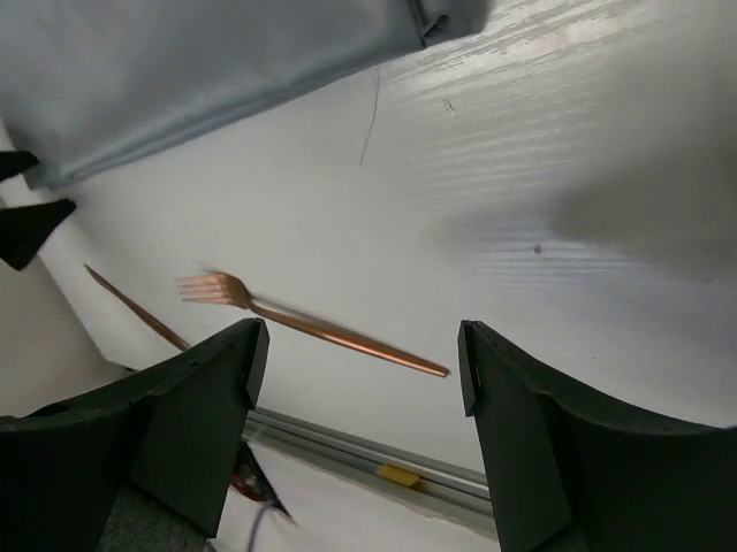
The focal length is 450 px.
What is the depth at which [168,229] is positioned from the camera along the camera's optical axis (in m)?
0.347

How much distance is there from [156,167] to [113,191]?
0.307 feet

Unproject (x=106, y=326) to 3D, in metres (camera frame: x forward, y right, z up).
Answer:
(0.597, -0.363, -0.071)

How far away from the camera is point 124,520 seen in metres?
0.074

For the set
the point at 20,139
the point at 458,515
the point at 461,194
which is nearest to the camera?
the point at 461,194

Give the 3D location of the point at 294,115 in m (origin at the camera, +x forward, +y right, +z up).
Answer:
(0.208, -0.039, 0.072)

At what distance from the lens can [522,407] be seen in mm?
91

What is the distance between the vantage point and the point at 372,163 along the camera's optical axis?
0.642ft

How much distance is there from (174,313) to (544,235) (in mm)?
365

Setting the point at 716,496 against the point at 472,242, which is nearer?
the point at 716,496

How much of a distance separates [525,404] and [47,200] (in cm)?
58.1

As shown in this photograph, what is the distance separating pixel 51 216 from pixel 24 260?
0.048 metres

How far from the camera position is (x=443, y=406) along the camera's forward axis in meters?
0.246

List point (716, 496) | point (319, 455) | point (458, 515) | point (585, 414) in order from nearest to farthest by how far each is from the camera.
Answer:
point (716, 496), point (585, 414), point (458, 515), point (319, 455)

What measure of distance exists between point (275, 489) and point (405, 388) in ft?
0.935

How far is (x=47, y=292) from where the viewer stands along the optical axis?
25.40 inches

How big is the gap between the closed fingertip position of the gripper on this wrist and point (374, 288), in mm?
86

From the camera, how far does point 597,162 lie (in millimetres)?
142

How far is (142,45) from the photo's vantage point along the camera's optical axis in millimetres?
246

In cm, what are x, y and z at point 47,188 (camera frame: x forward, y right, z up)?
(46.7, -34.6, 8.9)

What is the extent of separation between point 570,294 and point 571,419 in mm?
108

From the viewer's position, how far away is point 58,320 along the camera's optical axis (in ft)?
2.145

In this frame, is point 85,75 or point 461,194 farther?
point 85,75

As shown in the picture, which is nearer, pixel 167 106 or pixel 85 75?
pixel 167 106

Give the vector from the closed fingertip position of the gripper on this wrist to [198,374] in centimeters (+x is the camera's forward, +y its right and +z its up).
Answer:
(-4.7, -3.5, -0.4)

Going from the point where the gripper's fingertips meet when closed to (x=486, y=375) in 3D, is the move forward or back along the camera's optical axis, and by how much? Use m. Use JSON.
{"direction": "back", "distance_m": 0.027}

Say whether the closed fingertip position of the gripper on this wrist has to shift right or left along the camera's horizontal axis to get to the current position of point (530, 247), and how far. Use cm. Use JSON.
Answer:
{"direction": "right", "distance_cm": 6.3}
